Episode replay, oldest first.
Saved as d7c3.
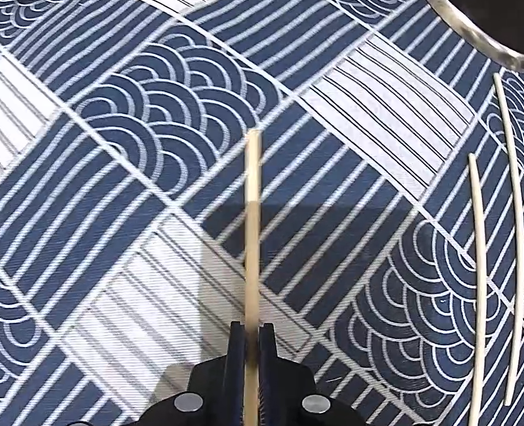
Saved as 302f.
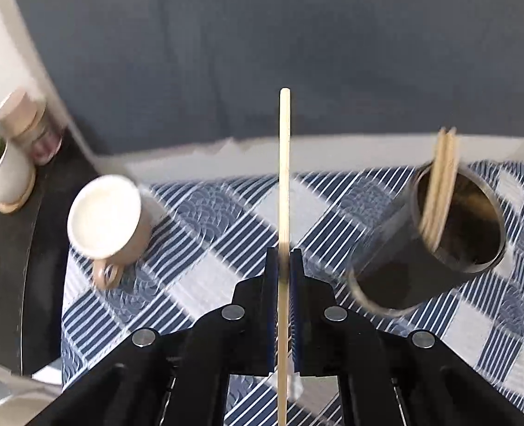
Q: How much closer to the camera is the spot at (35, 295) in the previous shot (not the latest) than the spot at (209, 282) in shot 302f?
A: 20.2 cm
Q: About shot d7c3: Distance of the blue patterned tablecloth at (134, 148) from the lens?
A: about 14.5 cm
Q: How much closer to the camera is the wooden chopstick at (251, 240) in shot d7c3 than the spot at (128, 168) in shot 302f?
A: 31.0 cm
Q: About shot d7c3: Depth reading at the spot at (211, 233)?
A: about 13.9 cm
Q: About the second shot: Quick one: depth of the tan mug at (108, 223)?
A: about 28.7 cm
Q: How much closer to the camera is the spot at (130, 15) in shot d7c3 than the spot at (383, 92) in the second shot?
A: 17.8 cm
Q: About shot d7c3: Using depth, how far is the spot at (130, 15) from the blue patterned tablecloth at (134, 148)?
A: about 8.5 cm
